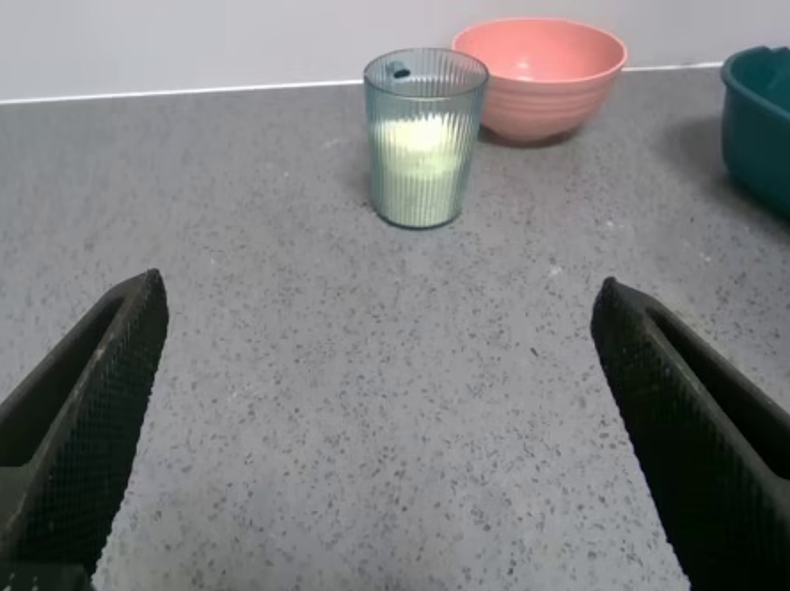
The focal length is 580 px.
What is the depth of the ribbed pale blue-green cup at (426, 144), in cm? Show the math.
Real span ≈ 13.0 cm
Edges: (426, 48), (426, 228)
Span in the image = 228 − 48 = 180 px
Depth = focal length × real span / span in the image = 580 × 13.0 / 180 = 41.9 cm
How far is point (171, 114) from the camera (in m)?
0.61
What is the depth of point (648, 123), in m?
0.54
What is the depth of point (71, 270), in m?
0.43
